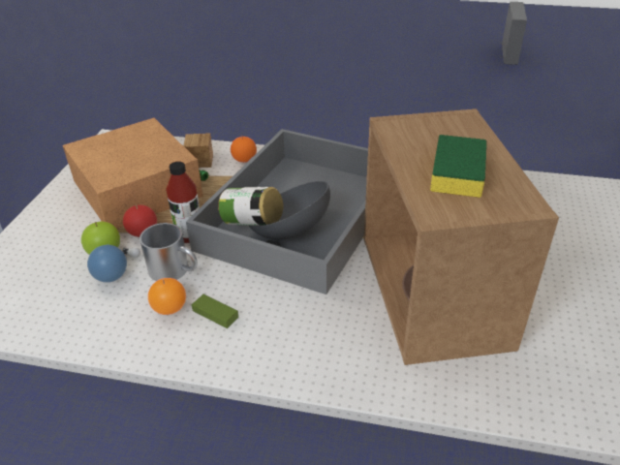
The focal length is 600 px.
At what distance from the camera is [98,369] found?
99.1 centimetres

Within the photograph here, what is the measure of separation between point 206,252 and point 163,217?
170 millimetres

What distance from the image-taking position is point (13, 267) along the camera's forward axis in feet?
3.878

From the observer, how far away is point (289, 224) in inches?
44.49

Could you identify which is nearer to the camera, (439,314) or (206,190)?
(439,314)

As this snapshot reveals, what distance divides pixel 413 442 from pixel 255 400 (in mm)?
1105

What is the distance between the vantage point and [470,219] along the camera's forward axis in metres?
0.822

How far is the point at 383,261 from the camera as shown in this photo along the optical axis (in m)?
1.158

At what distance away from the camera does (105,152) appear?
4.336 feet

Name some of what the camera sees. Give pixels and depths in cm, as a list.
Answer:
- block [215,311]: 105.5 cm
- sponge [459,166]: 86.5 cm
- box [128,169]: 126.8 cm
- bowl [294,204]: 128.8 cm

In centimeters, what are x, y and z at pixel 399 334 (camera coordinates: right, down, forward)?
(15.1, 17.3, 101.2)

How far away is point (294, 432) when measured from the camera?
193.2 cm

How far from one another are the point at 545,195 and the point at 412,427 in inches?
27.03

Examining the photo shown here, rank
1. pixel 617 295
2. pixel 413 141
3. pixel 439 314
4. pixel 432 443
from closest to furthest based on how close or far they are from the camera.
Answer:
1. pixel 439 314
2. pixel 413 141
3. pixel 617 295
4. pixel 432 443

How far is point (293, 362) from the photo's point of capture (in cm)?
98.7

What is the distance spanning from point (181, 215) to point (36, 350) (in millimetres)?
354

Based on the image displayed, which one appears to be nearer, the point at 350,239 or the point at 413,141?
the point at 413,141

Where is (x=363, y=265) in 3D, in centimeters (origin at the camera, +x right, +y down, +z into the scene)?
(10.5, 6.5, 116.8)
